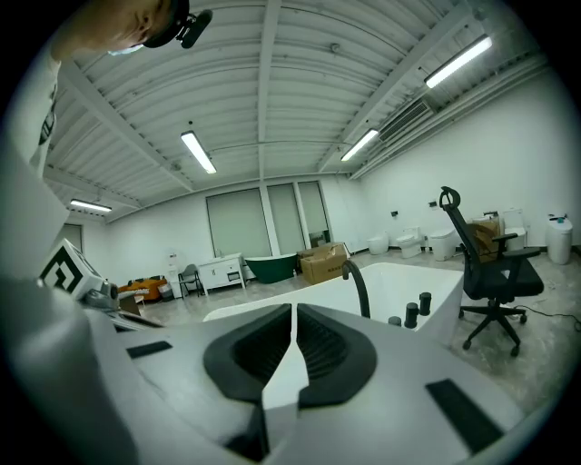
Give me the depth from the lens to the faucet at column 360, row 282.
0.33 metres

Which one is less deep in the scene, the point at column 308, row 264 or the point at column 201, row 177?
The point at column 308, row 264

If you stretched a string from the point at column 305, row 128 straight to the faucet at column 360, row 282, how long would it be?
2.83 metres

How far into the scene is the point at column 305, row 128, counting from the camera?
2.20 metres

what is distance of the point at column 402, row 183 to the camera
2.77 metres

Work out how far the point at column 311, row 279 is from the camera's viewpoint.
2.40 metres

